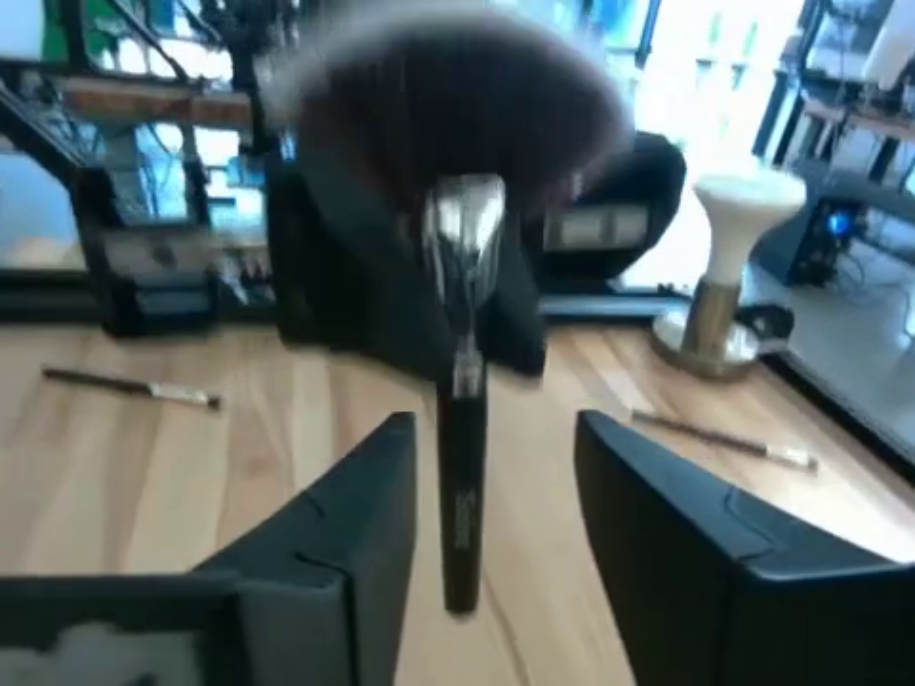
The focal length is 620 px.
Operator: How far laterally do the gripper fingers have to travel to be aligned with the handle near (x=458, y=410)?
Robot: Just about 9 millimeters to the left.
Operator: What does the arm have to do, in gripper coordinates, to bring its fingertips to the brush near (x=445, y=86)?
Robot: It's 11 millimeters to the left, 58 millimeters up and 16 millimeters forward in the gripper's frame.
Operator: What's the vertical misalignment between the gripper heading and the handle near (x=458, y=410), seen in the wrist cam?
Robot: 3 millimeters up in the wrist view.
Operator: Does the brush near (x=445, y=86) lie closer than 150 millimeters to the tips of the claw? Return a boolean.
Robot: True
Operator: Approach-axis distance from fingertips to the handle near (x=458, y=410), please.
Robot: 7 millimeters.
